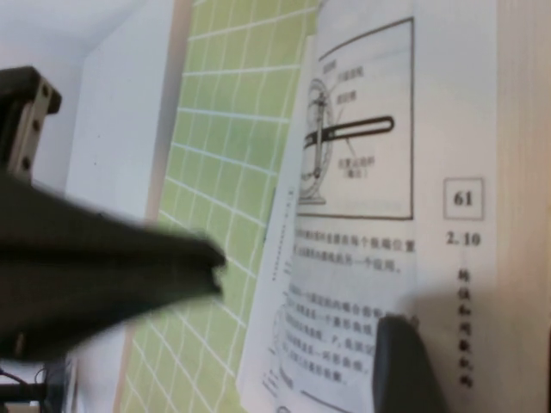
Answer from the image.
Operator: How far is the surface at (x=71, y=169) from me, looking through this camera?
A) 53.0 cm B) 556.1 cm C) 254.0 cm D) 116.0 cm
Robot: D
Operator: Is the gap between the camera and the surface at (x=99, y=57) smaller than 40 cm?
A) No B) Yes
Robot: A
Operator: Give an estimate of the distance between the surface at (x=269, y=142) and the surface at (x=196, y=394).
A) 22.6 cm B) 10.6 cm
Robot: A
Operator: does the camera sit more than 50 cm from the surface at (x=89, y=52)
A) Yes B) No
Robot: A
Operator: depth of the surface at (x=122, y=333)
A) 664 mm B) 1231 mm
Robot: A
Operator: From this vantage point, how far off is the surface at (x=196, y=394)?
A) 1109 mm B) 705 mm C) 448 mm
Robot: C
